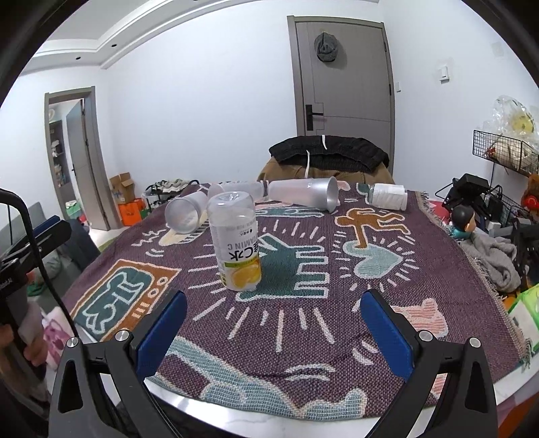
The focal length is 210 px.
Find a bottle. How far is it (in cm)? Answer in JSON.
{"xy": [231, 210], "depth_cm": 24.1}
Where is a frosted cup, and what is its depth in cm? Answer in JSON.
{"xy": [184, 212], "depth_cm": 43.5}
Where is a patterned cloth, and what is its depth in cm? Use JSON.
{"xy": [290, 347], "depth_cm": 20.2}
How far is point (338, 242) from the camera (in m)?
0.379
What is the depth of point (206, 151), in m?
1.873
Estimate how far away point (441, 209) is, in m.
0.474
